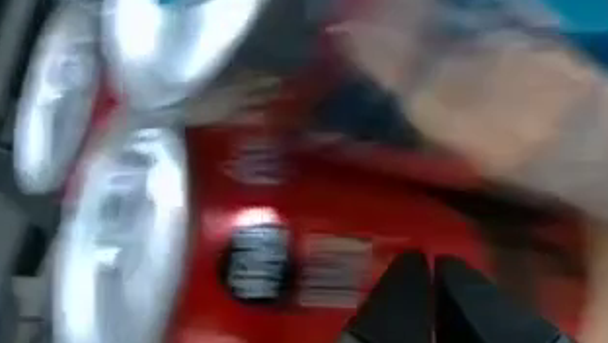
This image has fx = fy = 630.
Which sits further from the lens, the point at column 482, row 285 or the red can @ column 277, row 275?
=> red can @ column 277, row 275
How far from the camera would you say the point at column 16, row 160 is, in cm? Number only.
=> 58.8
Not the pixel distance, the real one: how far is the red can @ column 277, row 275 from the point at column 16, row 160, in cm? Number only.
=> 52.7
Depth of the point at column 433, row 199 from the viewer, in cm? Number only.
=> 13.6
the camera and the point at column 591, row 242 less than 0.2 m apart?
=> yes
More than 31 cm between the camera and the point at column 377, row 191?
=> no
